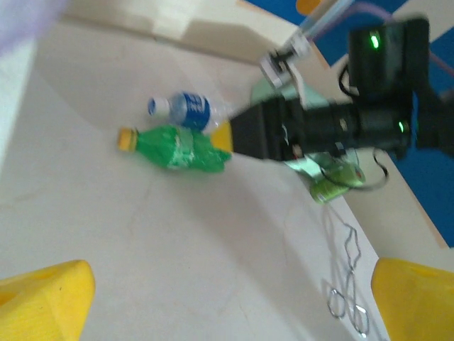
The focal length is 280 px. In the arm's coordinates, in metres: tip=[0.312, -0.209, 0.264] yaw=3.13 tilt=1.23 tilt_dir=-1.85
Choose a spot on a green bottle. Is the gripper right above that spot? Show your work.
Green bottle: pixel (172, 147)
Spot straight below the gripper: below the image
Gap right in the image ≈ 0.041 m
Gap up in the image ≈ 0.228 m
Image right, in the arm's axes = (cos(yaw), sin(yaw)) = (cos(3.13), sin(3.13)) = (-1.000, 0.012)
Image up, in the arm's axes = (-sin(yaw), cos(yaw)) = (-0.012, -1.000)
Move = gap right × image right + gap up × image up = 0.041 × (-1.000, 0.012) + 0.228 × (-0.012, -1.000) = (-0.044, -0.228) m
Target = tip + move = (0.312, -0.209) + (-0.044, -0.228) = (0.268, -0.437) m
Length of the move = √((-0.044)² + (-0.228)²) = 0.232 m
Lined up (within 0.02 m)? 0.232 ≥ 0.02, so no
